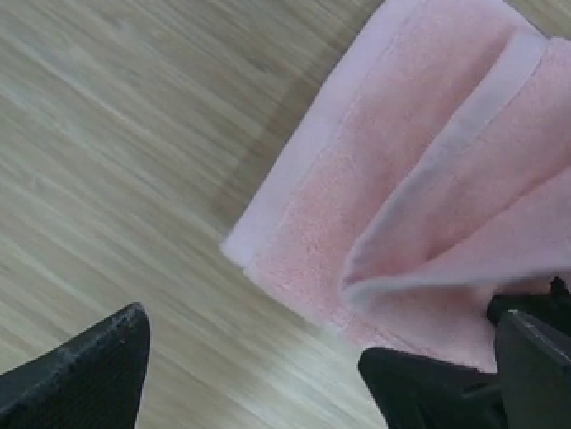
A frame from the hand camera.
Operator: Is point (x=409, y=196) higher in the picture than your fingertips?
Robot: Yes.
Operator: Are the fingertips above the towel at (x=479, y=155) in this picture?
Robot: No.
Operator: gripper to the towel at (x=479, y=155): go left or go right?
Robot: Looks like right.
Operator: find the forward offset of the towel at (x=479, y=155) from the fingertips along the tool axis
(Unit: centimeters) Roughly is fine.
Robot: 15 centimeters or so.
